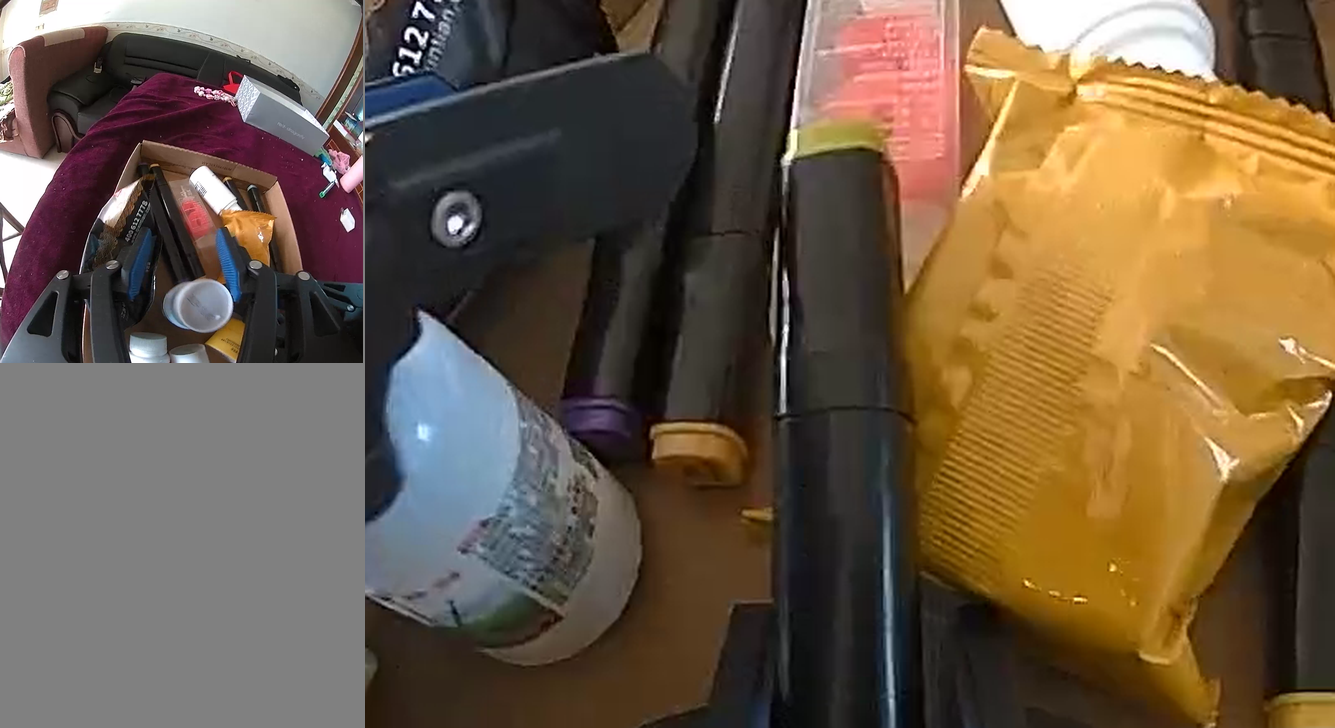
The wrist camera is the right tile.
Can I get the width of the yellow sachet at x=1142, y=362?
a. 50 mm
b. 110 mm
a. 50 mm
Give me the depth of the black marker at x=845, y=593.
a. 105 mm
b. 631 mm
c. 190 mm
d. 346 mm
a. 105 mm
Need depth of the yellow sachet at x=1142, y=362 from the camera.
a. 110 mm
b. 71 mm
a. 110 mm
